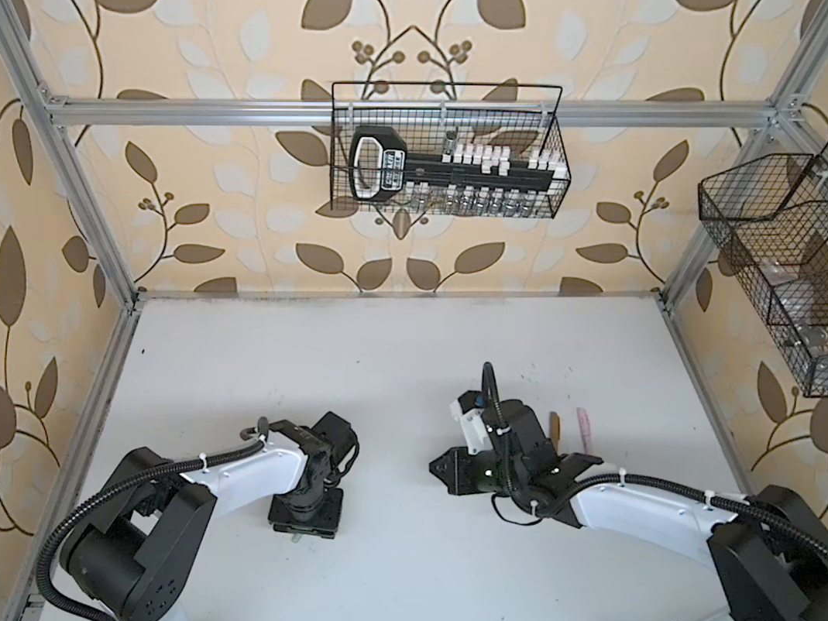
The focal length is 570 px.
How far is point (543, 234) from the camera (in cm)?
114.0
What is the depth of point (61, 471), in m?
1.022
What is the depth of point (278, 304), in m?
1.214
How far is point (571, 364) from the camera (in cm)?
111.1
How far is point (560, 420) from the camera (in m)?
1.022
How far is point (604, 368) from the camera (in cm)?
110.1
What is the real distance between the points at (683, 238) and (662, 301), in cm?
14.9
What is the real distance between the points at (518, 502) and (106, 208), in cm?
91.7
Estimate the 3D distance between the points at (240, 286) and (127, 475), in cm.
80.4
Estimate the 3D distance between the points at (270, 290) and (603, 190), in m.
0.702
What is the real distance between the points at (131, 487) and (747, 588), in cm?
49.4
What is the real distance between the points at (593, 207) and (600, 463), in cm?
61.1
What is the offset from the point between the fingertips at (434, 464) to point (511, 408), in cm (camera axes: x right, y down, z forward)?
7.9, -10.4, -16.6
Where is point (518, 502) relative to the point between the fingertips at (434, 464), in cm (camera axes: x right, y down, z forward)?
7.7, 0.7, -20.5
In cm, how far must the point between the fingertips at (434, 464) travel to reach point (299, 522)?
23.0
